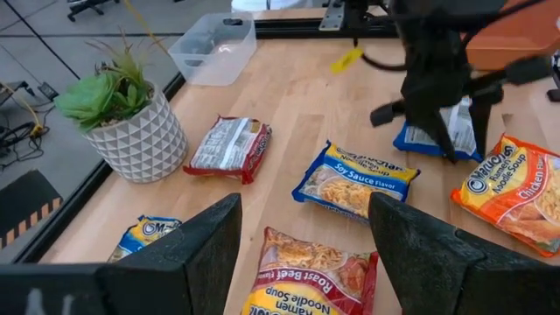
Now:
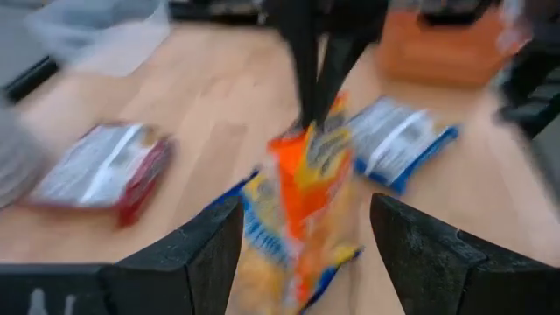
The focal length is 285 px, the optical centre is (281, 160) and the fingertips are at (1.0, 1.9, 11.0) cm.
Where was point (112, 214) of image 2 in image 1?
[238, 176]
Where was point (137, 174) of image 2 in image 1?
[252, 149]
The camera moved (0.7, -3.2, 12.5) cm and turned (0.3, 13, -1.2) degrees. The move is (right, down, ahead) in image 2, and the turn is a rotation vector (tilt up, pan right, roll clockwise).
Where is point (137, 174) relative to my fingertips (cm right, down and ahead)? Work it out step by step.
In image 1: (252, 149)
Lens distortion: small
Without the rotation = (252, 149) rotated by (-0.3, -13, 1.2) degrees = (184, 149)
Parallax in x = 184 − 137 = 47 px
Pixels from centre = 184 − 281 = -97 px
Depth = (focal length × move right − pixels from centre × move ahead) ÷ parallax = (285 × 0.7 − (-97) × 12.5) ÷ 47 = (199.5 − (-1212.5)) ÷ 47 = 1412 ÷ 47 = 30.0 cm
Right of the camera = (x − centre x) × depth ÷ focal length = (137 − 281) × 30.0 ÷ 285 = -15.2 cm
Down from the camera = (y − centre y) × depth ÷ focal length = (174 − 160) × 30.0 ÷ 285 = 1.5 cm
From the fingertips = (right, down, depth) − fingertips = (-15.2, 1.5, 30.0) − (1.0, 1.9, 11.0) = (-16.2, -0.4, 19.0) cm
Would the fingertips close on that exact spot? no
